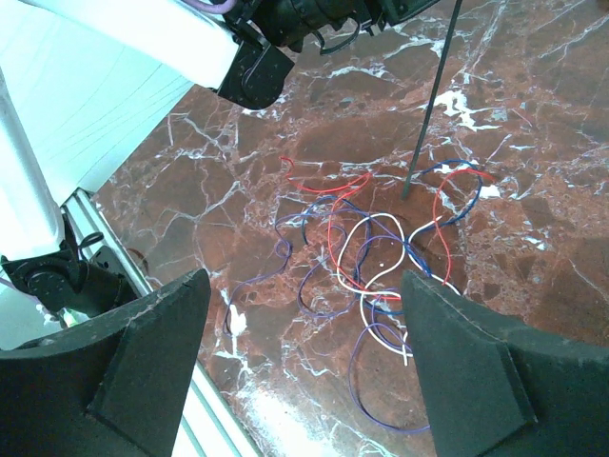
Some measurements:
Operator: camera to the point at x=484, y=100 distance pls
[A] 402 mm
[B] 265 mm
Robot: A
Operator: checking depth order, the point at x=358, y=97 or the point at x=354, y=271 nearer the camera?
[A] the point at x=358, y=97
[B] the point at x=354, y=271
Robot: B
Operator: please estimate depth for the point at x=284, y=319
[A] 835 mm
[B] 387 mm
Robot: B
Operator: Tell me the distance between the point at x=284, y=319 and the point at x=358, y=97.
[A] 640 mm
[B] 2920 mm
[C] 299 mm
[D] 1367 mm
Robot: C
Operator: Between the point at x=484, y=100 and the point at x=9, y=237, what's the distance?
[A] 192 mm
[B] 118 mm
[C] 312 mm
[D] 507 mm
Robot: D
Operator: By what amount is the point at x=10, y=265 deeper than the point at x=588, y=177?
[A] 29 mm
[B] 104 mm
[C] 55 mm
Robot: C
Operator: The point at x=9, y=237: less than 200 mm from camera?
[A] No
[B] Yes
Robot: A
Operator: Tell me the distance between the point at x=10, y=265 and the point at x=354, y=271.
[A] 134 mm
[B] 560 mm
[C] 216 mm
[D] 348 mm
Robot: D
